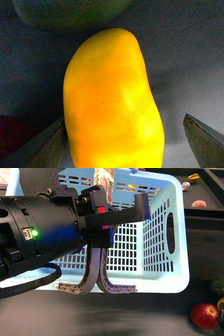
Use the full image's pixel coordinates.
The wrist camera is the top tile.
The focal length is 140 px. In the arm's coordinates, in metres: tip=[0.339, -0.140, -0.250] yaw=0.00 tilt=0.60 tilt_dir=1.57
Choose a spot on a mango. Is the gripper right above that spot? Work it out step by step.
Mango: pixel (112, 104)
Going straight down, the gripper lands at: (123, 116)
Gap right in the picture ≈ -0.008 m
Gap up in the picture ≈ 0.010 m
Picture right, in the arm's axes = (cos(yaw), sin(yaw)) = (cos(0.00), sin(0.00)) = (1.000, 0.000)
Picture up, in the arm's axes = (-sin(yaw), cos(yaw)) = (0.000, 1.000)
Move = gap right × picture right + gap up × picture up = -0.008 × (1.000, 0.000) + 0.010 × (0.000, 1.000) = (-0.008, 0.010) m
New position = tip + move = (0.339, -0.140) + (-0.008, 0.010) = (0.331, -0.130) m
Length of the move = √((-0.008)² + 0.010²) = 0.013 m
Lined up (within 0.02 m)? 0.013 < 0.02, so yes
